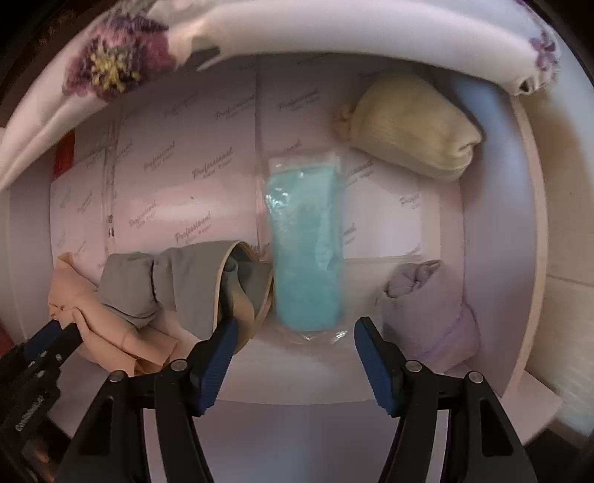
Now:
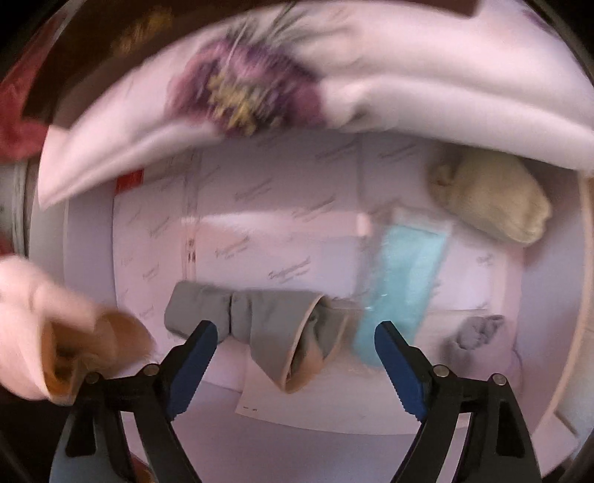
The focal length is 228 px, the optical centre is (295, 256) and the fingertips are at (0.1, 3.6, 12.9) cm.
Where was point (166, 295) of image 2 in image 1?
[94, 268]
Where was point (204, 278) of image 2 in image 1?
[123, 250]
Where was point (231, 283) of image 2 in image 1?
[147, 249]
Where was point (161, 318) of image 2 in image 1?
[92, 294]
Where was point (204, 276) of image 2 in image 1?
[123, 248]
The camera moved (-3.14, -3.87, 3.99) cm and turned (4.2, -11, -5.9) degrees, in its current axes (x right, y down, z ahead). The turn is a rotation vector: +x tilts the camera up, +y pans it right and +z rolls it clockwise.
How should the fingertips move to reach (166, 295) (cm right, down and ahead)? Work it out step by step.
In image 1: (94, 268)
Lens distortion: too large to triangulate
Depth ≈ 26.8 cm
Right of the camera ≈ -17.3 cm
Down from the camera ≈ 5.2 cm
From the fingertips = (right, down, depth) - fingertips = (-17.3, 5.2, 26.8) - (0.1, 3.6, 12.9) = (-17.4, 1.6, 13.9) cm
Is that point where the fingertips would close? no
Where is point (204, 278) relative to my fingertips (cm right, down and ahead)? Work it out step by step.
In image 1: (123, 250)
Lens distortion: too large to triangulate
Depth ≈ 25.3 cm
Right of the camera ≈ -10.8 cm
Down from the camera ≈ 2.7 cm
From the fingertips = (right, down, depth) - fingertips = (-10.8, 2.7, 25.3) - (0.1, 3.6, 12.9) = (-10.9, -0.9, 12.4) cm
Is that point where the fingertips would close? no
